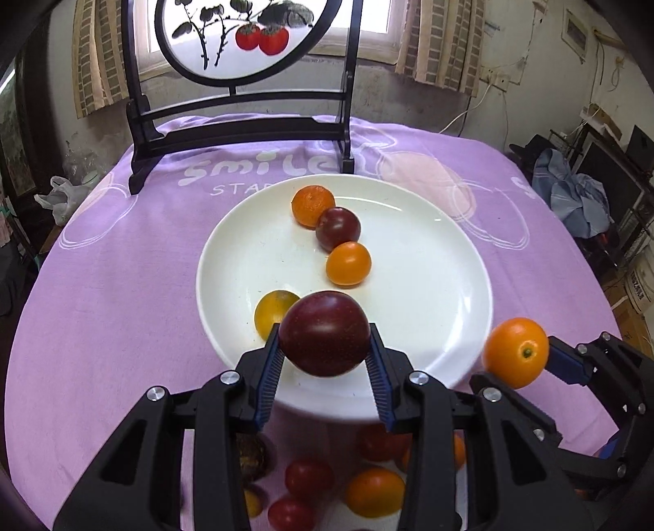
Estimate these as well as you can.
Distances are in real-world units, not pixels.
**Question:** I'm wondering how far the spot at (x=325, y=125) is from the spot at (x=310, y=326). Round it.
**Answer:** In the real scene, the spot at (x=310, y=326) and the spot at (x=325, y=125) are separated by 0.35 m, point to point.

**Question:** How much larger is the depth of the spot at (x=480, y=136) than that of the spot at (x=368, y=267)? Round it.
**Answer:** From the viewpoint, the spot at (x=480, y=136) is farther than the spot at (x=368, y=267) by approximately 0.70 m.

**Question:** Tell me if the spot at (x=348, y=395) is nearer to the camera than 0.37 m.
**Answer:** Yes.

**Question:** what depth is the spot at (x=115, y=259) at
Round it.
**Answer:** The estimated depth of the spot at (x=115, y=259) from the camera is 0.22 m.

